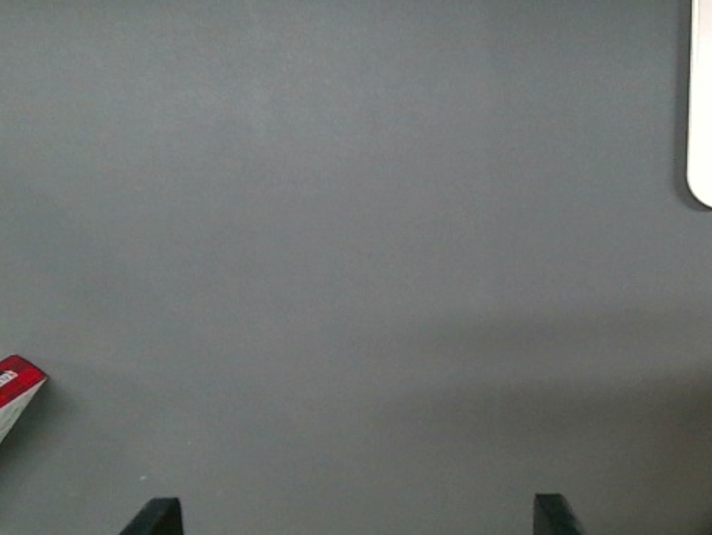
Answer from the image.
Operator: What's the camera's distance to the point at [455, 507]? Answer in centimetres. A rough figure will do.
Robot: It's about 62 cm away.
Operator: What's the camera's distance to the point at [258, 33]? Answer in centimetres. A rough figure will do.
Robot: It's about 56 cm away.
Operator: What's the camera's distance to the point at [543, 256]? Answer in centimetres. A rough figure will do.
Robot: It's about 58 cm away.
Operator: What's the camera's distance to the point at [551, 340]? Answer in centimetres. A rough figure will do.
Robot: It's about 59 cm away.
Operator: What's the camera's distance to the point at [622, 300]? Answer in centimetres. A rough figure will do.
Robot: It's about 58 cm away.
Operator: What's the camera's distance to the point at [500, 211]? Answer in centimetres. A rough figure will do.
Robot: It's about 57 cm away.
